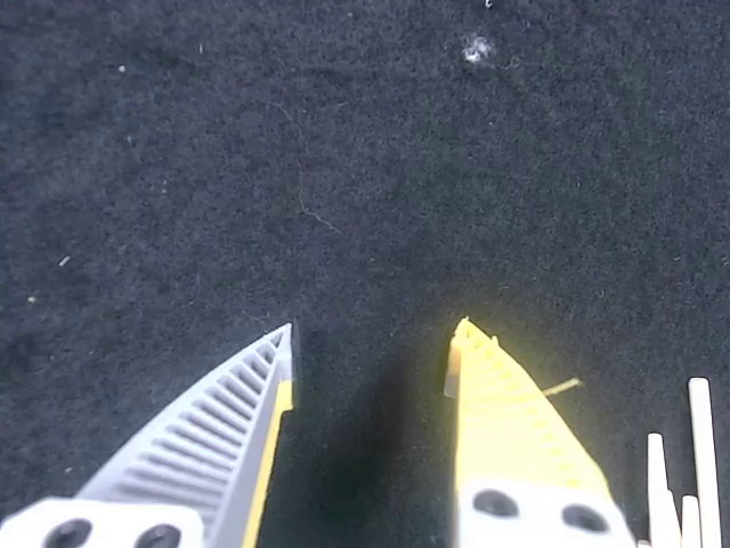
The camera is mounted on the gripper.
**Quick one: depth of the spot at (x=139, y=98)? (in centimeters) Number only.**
12.8

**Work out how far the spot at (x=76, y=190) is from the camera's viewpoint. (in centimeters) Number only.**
12.5

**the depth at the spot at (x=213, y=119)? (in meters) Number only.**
0.134

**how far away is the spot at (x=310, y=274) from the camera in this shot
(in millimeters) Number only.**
144

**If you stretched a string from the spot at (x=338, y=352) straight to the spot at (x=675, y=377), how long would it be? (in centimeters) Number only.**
12.7

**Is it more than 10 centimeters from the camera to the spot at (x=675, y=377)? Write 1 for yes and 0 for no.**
1

